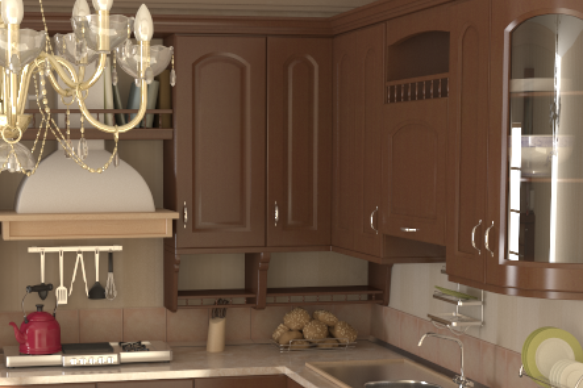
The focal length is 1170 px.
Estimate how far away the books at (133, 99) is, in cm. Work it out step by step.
Endpoints: (135, 81), (130, 109)
Real size ≈ 12.6 cm
Size in the image = √((135 − 130)² + (109 − 81)²) = 28 px
Depth = focal length × real size ÷ size in the image = 1170 × 12.6 ÷ 28 = 526.5 cm
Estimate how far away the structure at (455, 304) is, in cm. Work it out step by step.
Endpoints: (429, 306), (484, 306)
Real size ≈ 21.0 cm
Size in the image = 484 − 429 = 55 px
Depth = focal length × real size ÷ size in the image = 1170 × 21.0 ÷ 55 = 446.7 cm
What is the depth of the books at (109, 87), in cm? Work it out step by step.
Endpoints: (109, 57), (109, 125)
Real size ≈ 29.9 cm
Size in the image = 125 − 57 = 68 px
Depth = focal length × real size ÷ size in the image = 1170 × 29.9 ÷ 68 = 514.5 cm
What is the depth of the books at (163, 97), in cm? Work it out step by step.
Endpoints: (167, 67), (166, 128)
Real size ≈ 26.7 cm
Size in the image = √((167 − 166)² + (128 − 67)²) = 61 px
Depth = focal length × real size ÷ size in the image = 1170 × 26.7 ÷ 61 = 512.1 cm
